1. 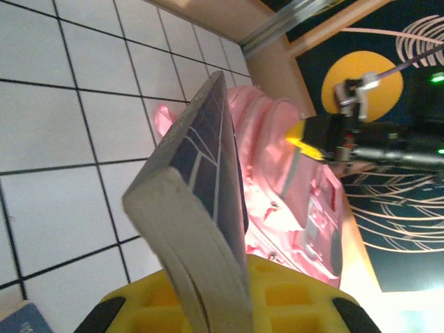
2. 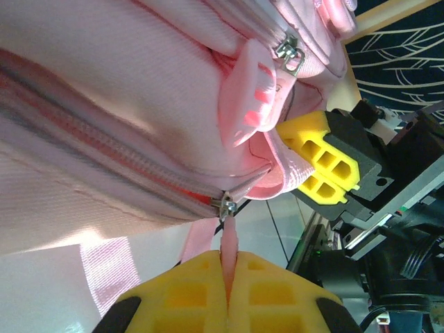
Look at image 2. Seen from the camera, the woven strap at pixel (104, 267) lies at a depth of fourteen centimetres.
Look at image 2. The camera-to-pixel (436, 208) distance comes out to seventeen centimetres.
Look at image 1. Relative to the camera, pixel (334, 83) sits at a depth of seventy-one centimetres.
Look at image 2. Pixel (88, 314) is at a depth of thirteen centimetres.
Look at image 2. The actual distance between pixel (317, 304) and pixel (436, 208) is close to sixteen centimetres.
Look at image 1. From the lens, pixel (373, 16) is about sixty-four centimetres away.
